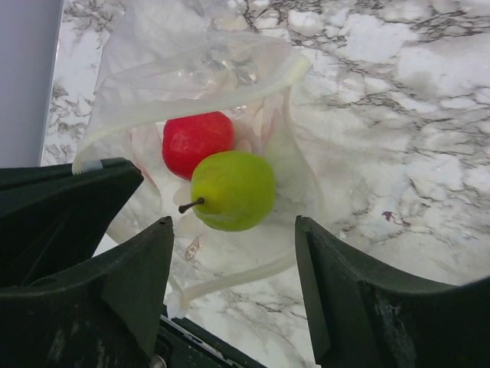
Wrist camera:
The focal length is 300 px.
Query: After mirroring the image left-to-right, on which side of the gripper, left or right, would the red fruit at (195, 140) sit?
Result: Right.
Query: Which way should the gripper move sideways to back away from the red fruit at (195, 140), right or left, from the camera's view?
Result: Right.
